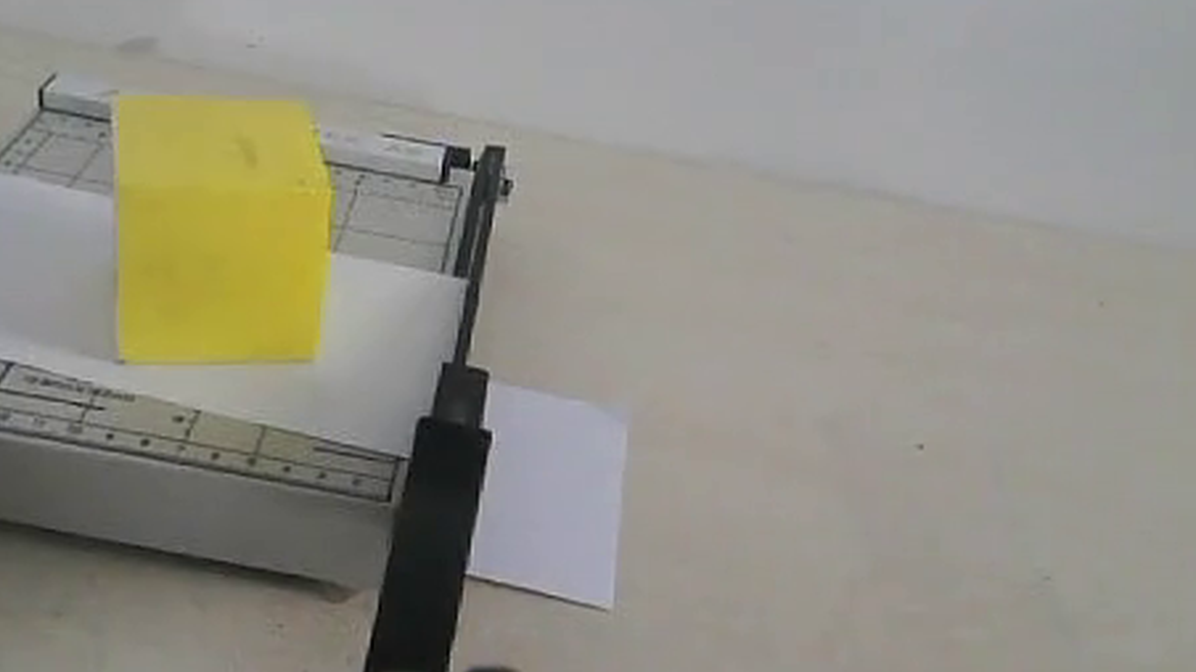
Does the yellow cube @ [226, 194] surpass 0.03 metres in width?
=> Yes.
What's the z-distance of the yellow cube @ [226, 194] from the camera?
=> Approximately 13.9 inches.
